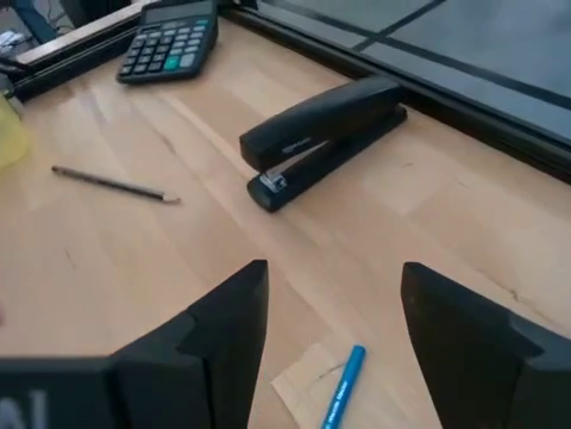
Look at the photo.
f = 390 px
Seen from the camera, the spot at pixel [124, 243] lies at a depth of 31.8cm.
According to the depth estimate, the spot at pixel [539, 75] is 160.2cm from the camera.
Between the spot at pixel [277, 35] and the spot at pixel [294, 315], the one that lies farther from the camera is the spot at pixel [277, 35].
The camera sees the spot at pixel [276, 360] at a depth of 22.6cm.
